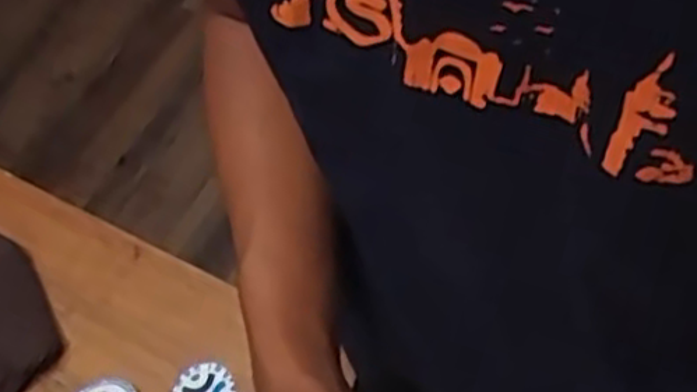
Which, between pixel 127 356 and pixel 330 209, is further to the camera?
pixel 127 356

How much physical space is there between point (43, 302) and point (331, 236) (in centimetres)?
43.7

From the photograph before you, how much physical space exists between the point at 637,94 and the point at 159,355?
0.57 metres

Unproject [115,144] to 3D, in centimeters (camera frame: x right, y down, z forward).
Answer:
(-47.1, -10.3, 185.6)

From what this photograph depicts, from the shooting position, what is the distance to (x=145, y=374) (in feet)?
2.53

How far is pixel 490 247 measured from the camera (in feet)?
1.35

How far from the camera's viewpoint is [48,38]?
6.596 ft

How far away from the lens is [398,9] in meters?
0.34

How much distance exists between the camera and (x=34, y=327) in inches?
31.31

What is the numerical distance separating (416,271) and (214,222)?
51.81 inches

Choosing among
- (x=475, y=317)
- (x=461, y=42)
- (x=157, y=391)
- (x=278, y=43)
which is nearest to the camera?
(x=461, y=42)

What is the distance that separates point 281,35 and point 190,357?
17.86 inches

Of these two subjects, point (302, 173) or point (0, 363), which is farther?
point (0, 363)

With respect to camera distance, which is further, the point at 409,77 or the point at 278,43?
the point at 278,43

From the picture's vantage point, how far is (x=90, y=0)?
207.2 cm

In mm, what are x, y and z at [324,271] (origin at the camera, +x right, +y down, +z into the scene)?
(-12, 38, 457)

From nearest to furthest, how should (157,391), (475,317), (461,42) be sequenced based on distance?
(461,42)
(475,317)
(157,391)

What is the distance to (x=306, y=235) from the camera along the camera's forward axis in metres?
0.47

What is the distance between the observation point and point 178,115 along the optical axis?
74.53 inches

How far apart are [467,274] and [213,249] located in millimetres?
1296

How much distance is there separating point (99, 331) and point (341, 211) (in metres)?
0.41

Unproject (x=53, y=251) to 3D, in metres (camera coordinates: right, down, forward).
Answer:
(-0.274, 0.053, 0.847)

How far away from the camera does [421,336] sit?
0.49 metres
